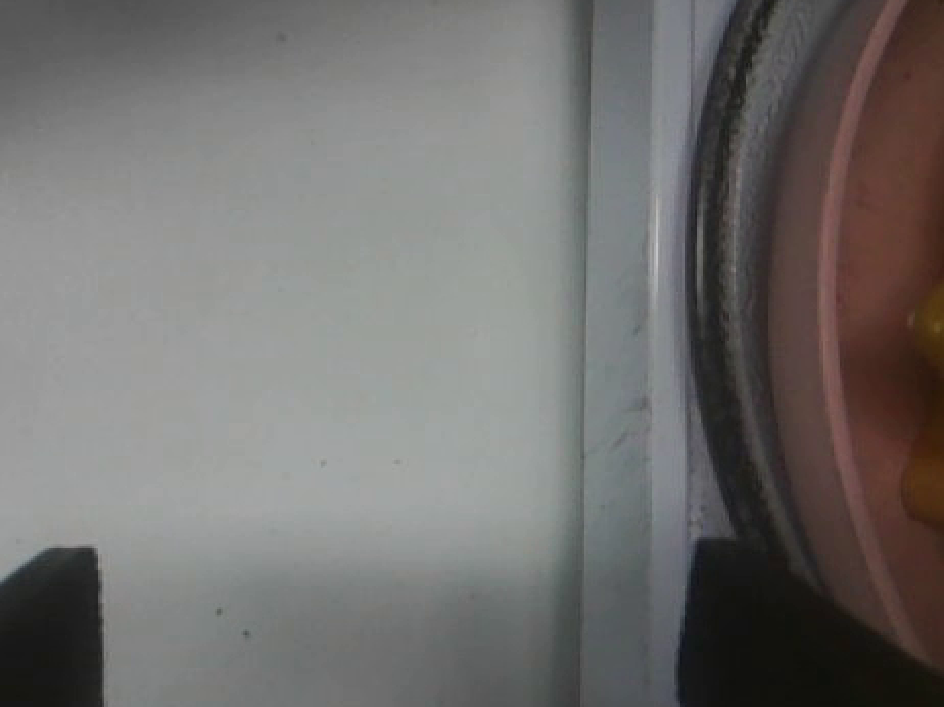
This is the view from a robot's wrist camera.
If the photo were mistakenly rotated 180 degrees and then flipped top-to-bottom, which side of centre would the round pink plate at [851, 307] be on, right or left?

left

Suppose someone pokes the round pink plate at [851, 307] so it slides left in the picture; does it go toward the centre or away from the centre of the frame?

toward the centre

